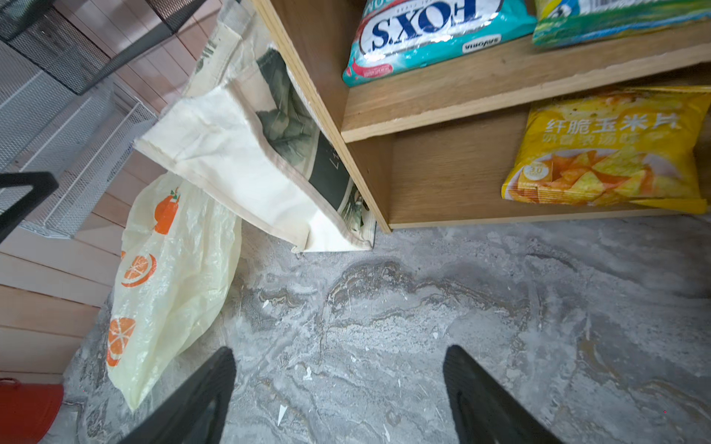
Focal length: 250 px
For which would a laser rangefinder at the camera measure a longer light flight time: the yellow crisp packet located at <606, 150> or the green packet located at <574, 22>?
the yellow crisp packet
Looking at this photo directly, which side of the picture is the green packet located at <574, 22> on, right or left?
right
If my eyes are on the green packet located at <574, 22> and I'm where the camera is, should I glance right or left to spot the teal packet located at <411, 34>?
left
Shifting the yellow crisp packet located at <606, 150> which way, left or right in the camera view, would widen the horizontal gap between it and the teal packet located at <411, 34>?
right
Suppose a depth sensor's output is colored so far things are bright and near things are dark. Which of the green packet located at <574, 22> or the yellow crisp packet located at <606, 150> shows up brighter?
the yellow crisp packet
If the goal is to get the yellow crisp packet located at <606, 150> farther from the photo's vertical midline, should I tap its right or left side?
left
